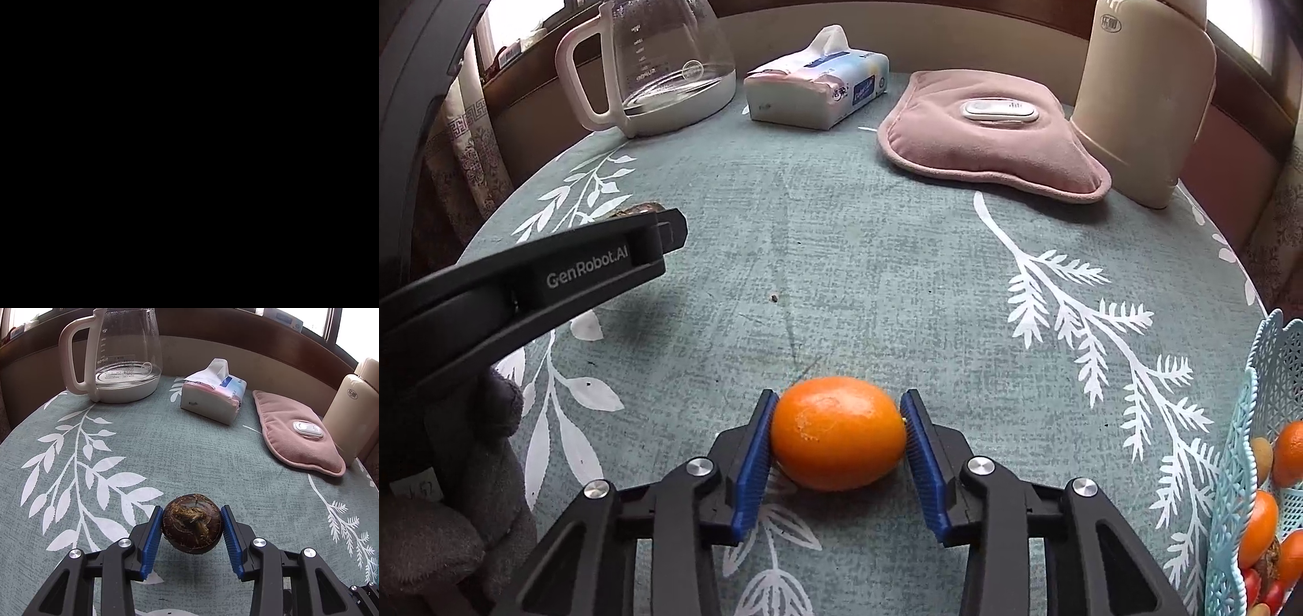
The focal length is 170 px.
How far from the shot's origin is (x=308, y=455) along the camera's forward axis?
0.21m

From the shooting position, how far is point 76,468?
160mm

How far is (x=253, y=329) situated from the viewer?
33.2 cm

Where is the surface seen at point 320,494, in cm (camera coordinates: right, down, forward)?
(18.1, 4.4, 18.5)

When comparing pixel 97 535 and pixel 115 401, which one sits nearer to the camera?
pixel 97 535

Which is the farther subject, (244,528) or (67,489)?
(67,489)

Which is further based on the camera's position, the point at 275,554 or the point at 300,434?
the point at 300,434

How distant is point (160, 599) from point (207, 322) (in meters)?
0.53

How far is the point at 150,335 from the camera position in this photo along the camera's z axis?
0.24 metres

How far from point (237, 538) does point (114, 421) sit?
0.22 m

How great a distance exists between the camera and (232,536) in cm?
8.5

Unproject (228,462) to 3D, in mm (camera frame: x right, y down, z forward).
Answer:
(46, 0, 200)

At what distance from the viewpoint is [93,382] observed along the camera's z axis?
23.6cm

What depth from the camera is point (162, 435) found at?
0.708 feet

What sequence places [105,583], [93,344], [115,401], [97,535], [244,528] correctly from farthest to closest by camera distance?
[115,401] > [93,344] > [97,535] > [244,528] > [105,583]

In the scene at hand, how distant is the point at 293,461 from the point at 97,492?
0.808 feet

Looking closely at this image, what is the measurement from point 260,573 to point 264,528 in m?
0.10

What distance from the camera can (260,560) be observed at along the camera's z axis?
0.218ft

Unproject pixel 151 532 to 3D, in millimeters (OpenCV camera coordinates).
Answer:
(-21, 40, 90)

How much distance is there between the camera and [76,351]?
0.37 meters

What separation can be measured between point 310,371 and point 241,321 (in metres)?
0.26

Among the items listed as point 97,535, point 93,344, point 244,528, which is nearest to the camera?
point 244,528

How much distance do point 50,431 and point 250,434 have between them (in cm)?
30.5
